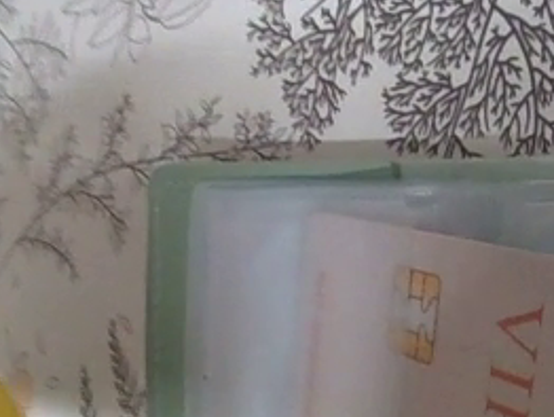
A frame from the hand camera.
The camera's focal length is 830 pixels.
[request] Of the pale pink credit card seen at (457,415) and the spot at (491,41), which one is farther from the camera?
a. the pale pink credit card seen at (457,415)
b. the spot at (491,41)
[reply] b.
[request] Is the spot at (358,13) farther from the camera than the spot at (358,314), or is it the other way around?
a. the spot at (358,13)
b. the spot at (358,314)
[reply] a.
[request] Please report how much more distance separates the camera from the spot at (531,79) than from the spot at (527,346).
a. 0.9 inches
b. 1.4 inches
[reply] a.
